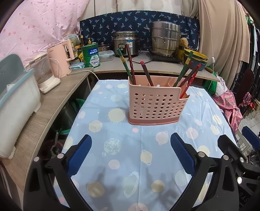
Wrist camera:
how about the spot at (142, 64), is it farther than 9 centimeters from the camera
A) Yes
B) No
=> A
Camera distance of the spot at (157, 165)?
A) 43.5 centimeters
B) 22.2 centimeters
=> B
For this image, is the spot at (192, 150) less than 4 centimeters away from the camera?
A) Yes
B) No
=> B
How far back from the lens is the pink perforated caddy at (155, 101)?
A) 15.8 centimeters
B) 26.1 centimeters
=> B
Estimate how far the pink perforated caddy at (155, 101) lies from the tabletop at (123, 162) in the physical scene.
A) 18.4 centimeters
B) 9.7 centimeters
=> A
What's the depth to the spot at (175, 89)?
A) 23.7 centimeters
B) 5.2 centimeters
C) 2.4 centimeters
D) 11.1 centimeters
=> A
